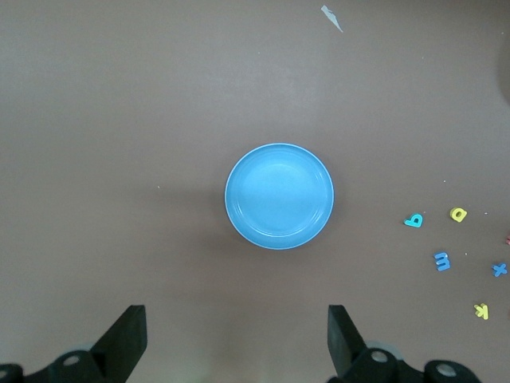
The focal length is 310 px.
What's the empty blue plate near [278, 195]'s width, in centimeters? Just the number. 19.8
what is distance of the empty blue plate near [278, 195] to the camera
Use centimeters. Just the number. 57.5
